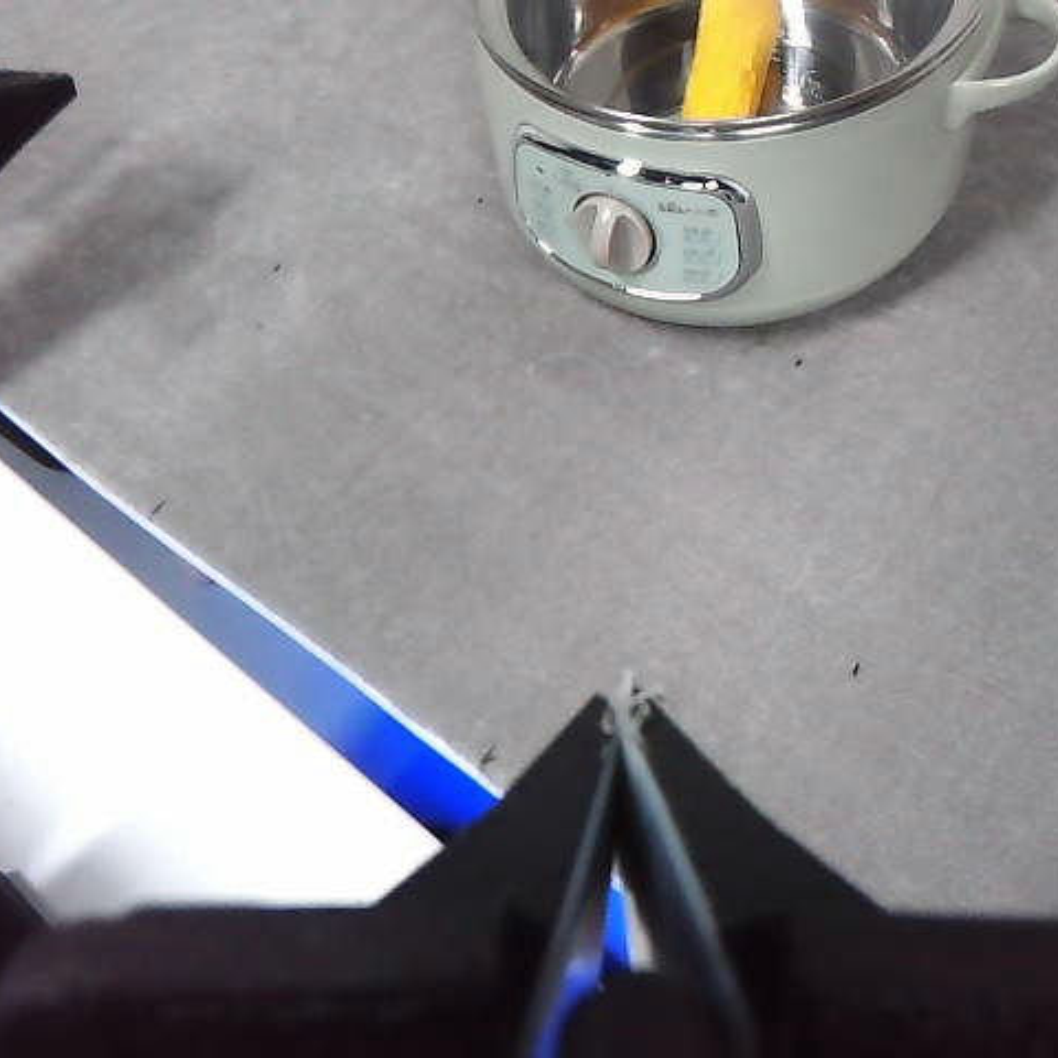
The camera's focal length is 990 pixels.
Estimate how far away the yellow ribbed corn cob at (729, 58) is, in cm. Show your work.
Actual size ≈ 3.9 cm
Opposite edges: (695, 52), (768, 65)
Size in pixels = sqrt((768 - 695)^2 + (65 - 52)^2) = 74 px
Depth = focal length * actual size / size in pixels = 990 * 3.9 / 74 = 52.2 cm
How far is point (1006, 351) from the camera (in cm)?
49.3
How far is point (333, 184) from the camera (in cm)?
58.7
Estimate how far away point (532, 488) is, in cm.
48.1
